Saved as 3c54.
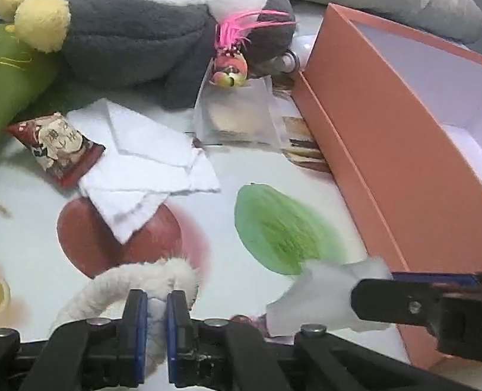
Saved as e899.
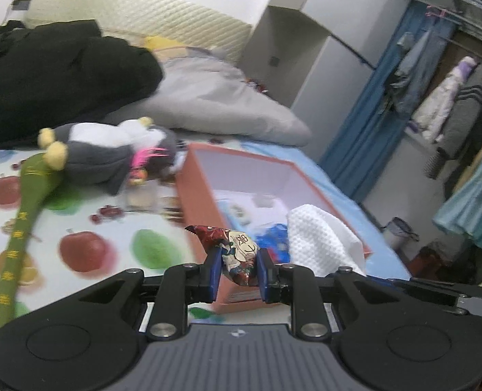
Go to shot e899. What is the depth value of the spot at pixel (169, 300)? about 7.5 cm
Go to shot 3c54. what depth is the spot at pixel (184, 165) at about 35.5 cm
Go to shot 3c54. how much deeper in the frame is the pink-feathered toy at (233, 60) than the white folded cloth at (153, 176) about 6.2 cm
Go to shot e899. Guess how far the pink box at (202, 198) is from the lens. about 44.2 cm
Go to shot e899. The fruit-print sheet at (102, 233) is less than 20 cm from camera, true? no
